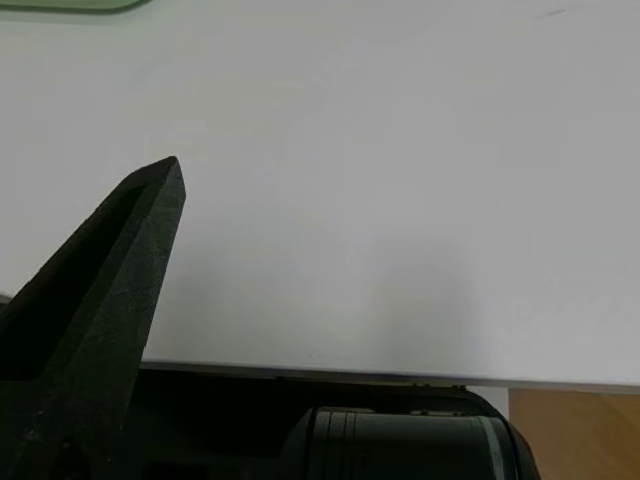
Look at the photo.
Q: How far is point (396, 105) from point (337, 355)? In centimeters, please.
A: Around 12.1 cm.
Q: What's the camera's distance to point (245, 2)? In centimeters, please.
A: Around 33.4 cm.
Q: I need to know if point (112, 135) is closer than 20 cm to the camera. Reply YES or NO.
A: NO.
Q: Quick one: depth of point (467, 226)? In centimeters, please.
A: Around 28.4 cm.
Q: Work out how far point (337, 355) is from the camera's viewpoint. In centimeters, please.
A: Around 26.6 cm.
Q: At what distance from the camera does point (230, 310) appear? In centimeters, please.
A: Around 27.5 cm.
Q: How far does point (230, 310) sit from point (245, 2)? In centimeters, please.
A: Around 16.1 cm.
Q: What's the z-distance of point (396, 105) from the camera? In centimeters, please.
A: Around 30.8 cm.
